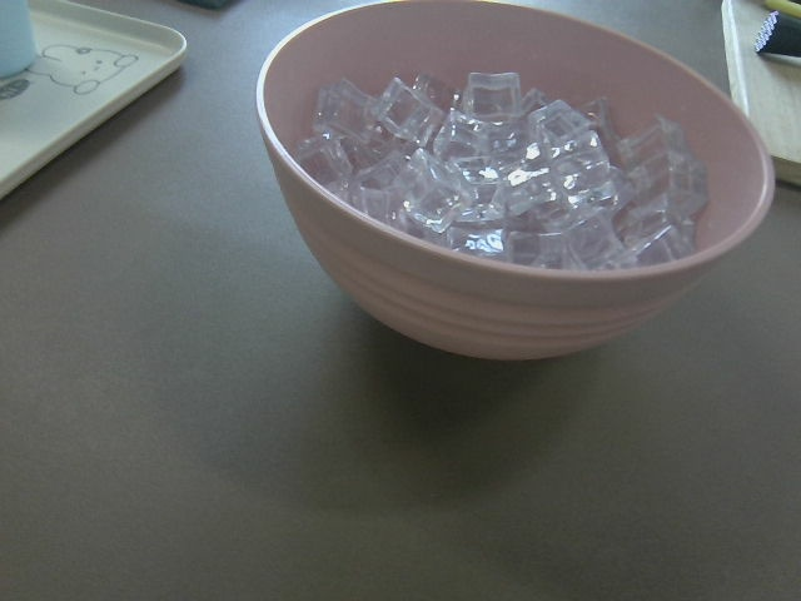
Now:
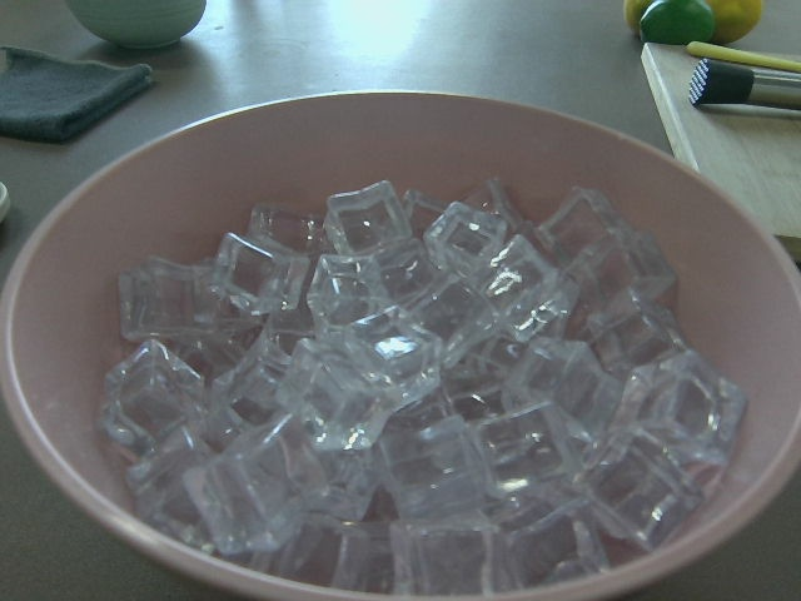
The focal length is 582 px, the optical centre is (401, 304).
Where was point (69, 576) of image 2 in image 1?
[203, 274]
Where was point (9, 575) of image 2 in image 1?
[165, 267]
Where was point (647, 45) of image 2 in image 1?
out of view
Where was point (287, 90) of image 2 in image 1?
out of view
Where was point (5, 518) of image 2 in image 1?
[158, 238]
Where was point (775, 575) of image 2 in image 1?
[640, 347]
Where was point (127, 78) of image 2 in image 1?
out of view
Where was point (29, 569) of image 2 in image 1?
[177, 266]
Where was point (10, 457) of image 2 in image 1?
[156, 206]
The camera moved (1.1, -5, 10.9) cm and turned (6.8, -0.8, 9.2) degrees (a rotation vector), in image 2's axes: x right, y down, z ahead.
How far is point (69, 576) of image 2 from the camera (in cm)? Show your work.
Match in image 1: (203, 274)
Lens distortion: small
With the camera's turn undone = (203, 274) rotated by (-6.8, 0.8, -9.2) degrees = (214, 374)
Shift in y = 374 − 576 = -202 px
Pixels from centre = 374 − 304 = 70 px
Depth = (focal length × move down − pixels from centre × move ahead) / shift = (582 × (-5) − 70 × 10.9) / (-202) = (-2910 − 763) / (-202) = -3673 / (-202) = 18.2 cm
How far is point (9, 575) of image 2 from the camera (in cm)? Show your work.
Match in image 1: (165, 267)
Lens distortion: small
With the camera's turn undone = (165, 267) rotated by (-6.8, 0.8, -9.2) degrees = (176, 373)
Shift in y = 373 − 575 = -202 px
Pixels from centre = 373 − 304 = 69 px
Depth = (focal length × move down − pixels from centre × move ahead) / shift = (582 × (-5) − 69 × 10.9) / (-202) = (-2910 − 752.1) / (-202) = -3662.1 / (-202) = 18.1 cm
